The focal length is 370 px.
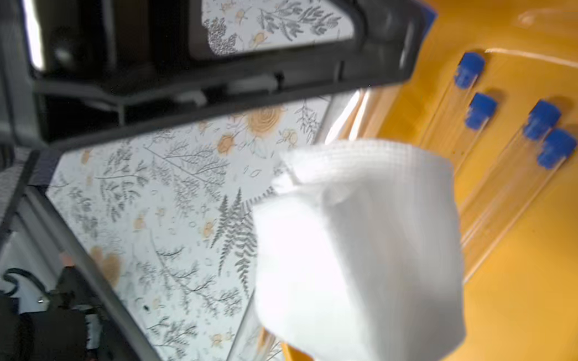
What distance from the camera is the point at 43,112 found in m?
0.08

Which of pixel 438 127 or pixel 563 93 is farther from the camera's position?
pixel 438 127

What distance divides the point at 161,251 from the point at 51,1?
376 millimetres

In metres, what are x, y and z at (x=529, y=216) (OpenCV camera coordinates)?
(0.145, 0.020, 0.202)

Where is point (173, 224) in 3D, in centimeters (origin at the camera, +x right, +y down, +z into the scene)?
(-11.6, 4.4, 42.0)

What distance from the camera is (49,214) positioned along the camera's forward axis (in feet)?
1.99

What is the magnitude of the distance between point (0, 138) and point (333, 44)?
6.7 centimetres

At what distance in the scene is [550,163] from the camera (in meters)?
0.19

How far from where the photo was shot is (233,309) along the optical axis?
0.34 m

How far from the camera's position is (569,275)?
18.3 cm

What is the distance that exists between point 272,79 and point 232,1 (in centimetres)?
38.8

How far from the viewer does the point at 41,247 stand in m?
0.60

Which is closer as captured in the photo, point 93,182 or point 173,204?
point 173,204

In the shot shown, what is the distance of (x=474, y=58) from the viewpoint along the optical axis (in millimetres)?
229

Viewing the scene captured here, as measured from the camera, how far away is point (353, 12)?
75 mm

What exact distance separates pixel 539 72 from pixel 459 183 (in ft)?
0.27

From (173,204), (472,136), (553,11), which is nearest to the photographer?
(553,11)

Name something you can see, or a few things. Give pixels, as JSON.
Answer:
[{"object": "loosely folded white woven cloth", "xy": [359, 250]}]
